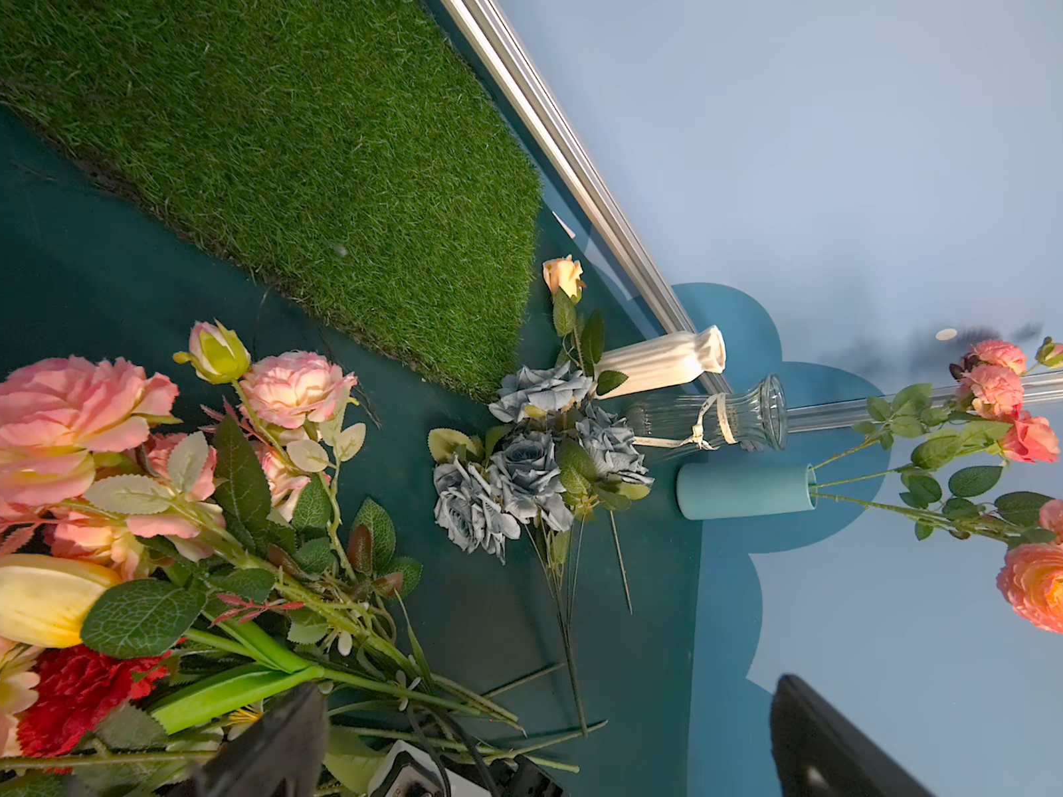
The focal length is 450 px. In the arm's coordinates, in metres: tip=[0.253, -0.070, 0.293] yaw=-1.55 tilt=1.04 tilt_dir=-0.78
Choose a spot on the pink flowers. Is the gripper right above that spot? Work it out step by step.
Pink flowers: pixel (56, 427)
Going straight down, the gripper lands at: (248, 598)
Offset right in the image ≈ -0.069 m
Offset up in the image ≈ 0.065 m
Image right, in the arm's axes = (cos(yaw), sin(yaw)) = (cos(-1.55), sin(-1.55)) = (0.021, -1.000)
Image up, in the arm's axes = (-sin(yaw), cos(yaw)) = (1.000, 0.021)
Move = offset right × image right + offset up × image up = -0.069 × (0.021, -1.000) + 0.065 × (1.000, 0.021) = (0.064, 0.070) m
New position = tip + move = (0.253, -0.070) + (0.064, 0.070) = (0.317, 0.000) m
Length of the move = √(0.064² + 0.070²) = 0.095 m
Lined up (within 0.02 m)? 0.095 ≥ 0.02, so no
